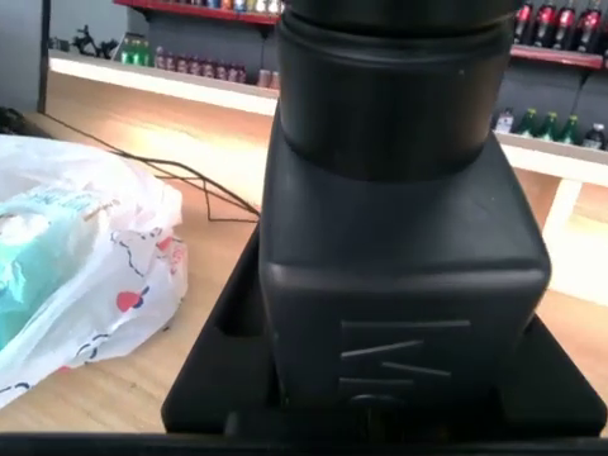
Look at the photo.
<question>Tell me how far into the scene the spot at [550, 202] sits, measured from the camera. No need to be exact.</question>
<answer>Approximately 41 cm</answer>
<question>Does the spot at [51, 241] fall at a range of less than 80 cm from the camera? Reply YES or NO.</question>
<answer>YES</answer>
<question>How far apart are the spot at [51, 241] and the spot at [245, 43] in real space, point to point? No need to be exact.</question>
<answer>Approximately 208 cm</answer>
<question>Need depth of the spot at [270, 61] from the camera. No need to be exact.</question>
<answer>Approximately 217 cm</answer>
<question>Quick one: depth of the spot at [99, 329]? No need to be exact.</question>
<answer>Approximately 32 cm</answer>
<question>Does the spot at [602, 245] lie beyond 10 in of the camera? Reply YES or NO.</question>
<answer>YES</answer>
